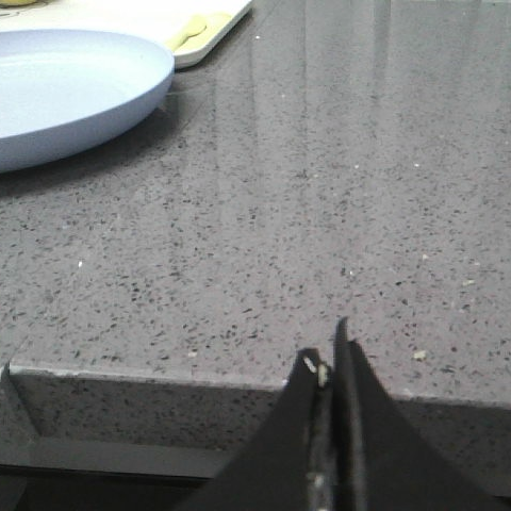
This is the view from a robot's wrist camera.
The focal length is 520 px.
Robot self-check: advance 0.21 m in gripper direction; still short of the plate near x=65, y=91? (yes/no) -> yes
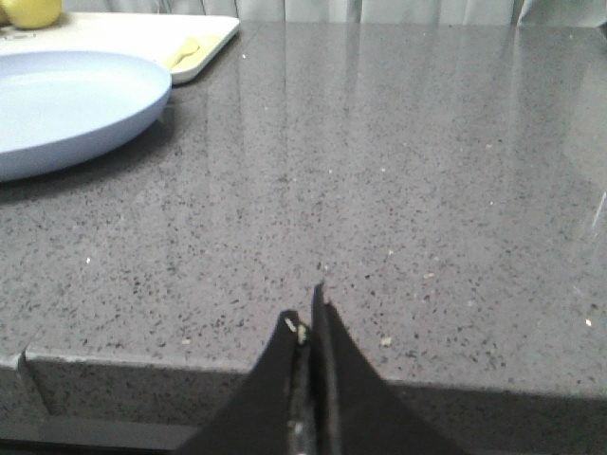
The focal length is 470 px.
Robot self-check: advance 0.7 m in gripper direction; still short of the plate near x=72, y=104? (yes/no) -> no
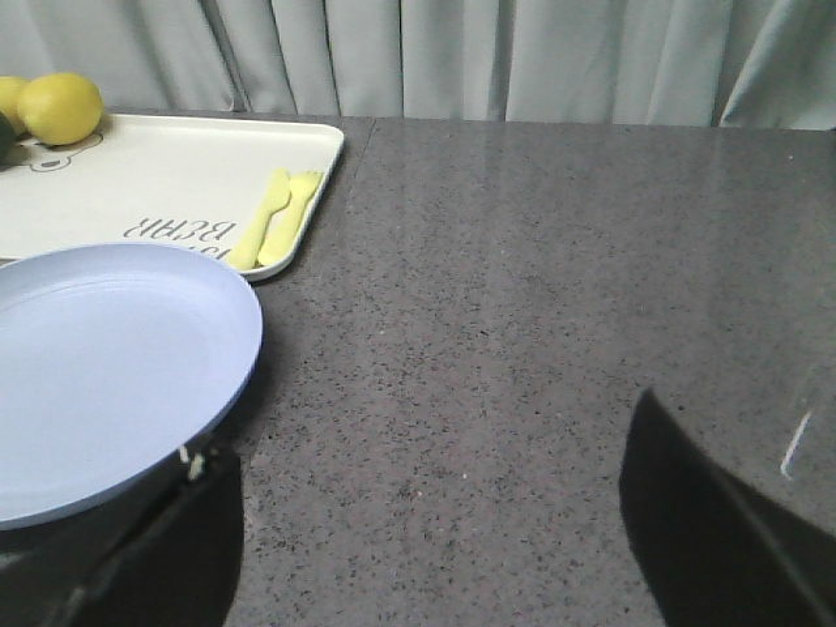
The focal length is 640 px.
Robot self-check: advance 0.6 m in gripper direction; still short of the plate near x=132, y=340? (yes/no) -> no
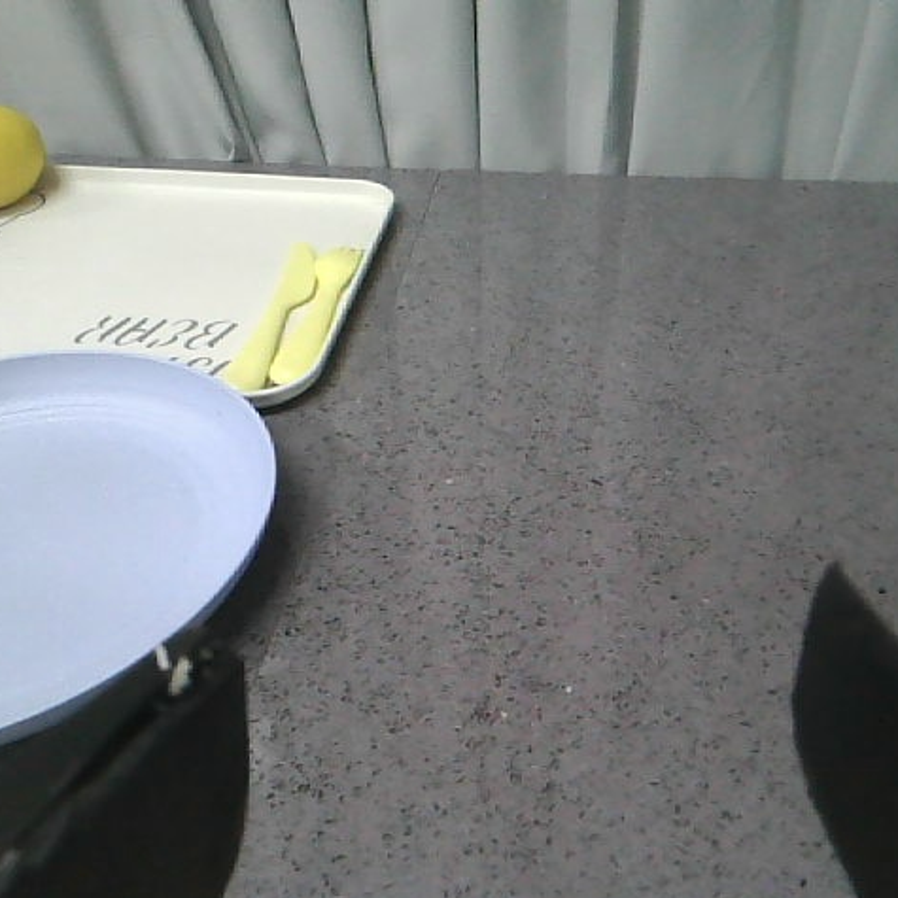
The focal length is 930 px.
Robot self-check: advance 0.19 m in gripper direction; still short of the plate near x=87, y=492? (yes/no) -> yes
